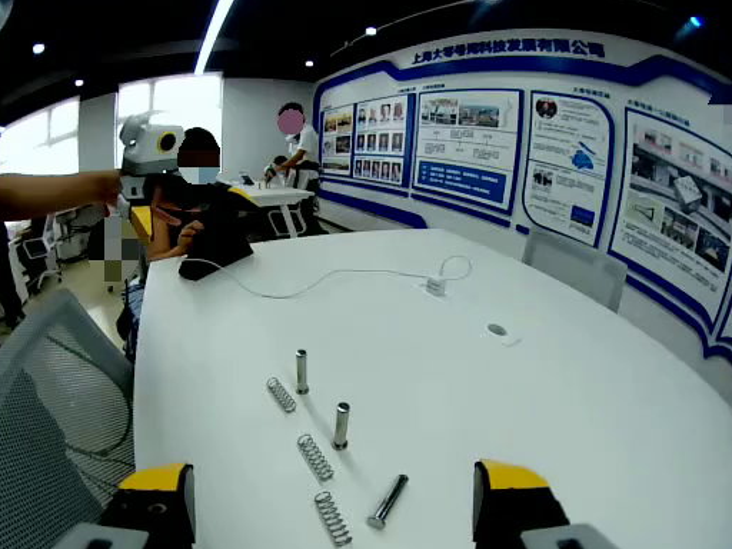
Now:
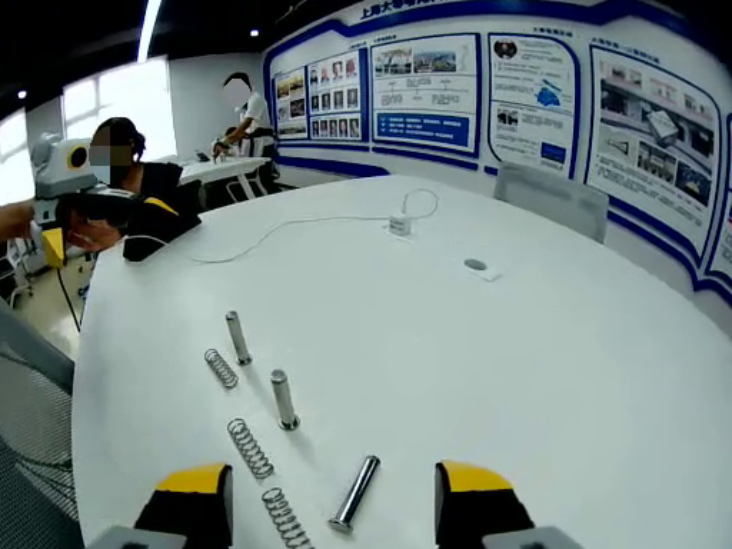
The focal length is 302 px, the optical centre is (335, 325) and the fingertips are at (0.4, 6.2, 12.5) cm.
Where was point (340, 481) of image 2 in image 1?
[376, 491]
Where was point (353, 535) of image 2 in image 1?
[385, 531]
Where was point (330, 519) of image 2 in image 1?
[369, 517]
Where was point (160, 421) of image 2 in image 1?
[225, 431]
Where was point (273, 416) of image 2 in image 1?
[327, 437]
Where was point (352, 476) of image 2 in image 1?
[385, 488]
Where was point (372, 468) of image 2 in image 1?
[402, 483]
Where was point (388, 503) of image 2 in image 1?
[414, 510]
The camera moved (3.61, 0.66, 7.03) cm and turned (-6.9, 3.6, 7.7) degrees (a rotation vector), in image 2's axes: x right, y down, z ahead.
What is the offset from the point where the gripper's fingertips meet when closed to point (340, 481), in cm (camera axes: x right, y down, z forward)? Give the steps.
Same point in image 1: (376, 491)
Lens distortion: too large to triangulate
Depth ~ 19.3 cm
Right of the camera ~ 0.4 cm
Down from the camera ~ 11.0 cm
Offset = (right, down, depth) - fingertips = (0.4, 11.0, 19.3) - (0.4, 6.2, 12.5) = (0.0, 4.8, 6.8) cm
Would the fingertips close on that exact spot? no
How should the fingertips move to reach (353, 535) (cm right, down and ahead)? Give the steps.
Same point in image 1: (385, 531)
Lens distortion: too large to triangulate
Depth ~ 16.0 cm
Right of the camera ~ 1.2 cm
Down from the camera ~ 13.6 cm
Offset = (right, down, depth) - fingertips = (1.2, 13.6, 16.0) - (0.4, 6.2, 12.5) = (0.8, 7.4, 3.5) cm
Would the fingertips close on that exact spot? no
